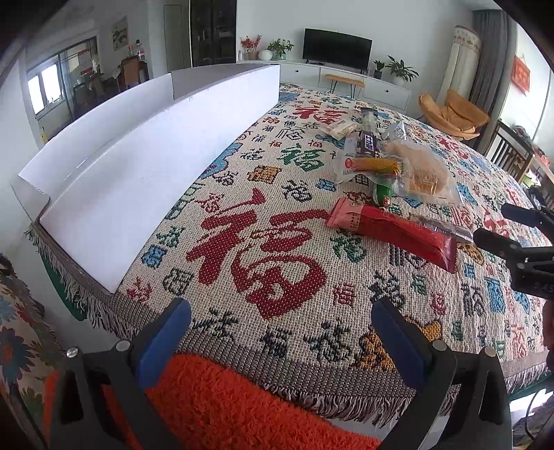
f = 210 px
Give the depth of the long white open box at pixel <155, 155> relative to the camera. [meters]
0.156 meters
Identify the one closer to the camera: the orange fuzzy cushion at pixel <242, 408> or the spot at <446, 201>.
the orange fuzzy cushion at pixel <242, 408>
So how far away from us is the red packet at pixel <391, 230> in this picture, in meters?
0.173 meters
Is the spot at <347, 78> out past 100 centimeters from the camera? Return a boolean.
true
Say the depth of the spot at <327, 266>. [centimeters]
17.4 centimeters
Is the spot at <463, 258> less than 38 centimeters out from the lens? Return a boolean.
true
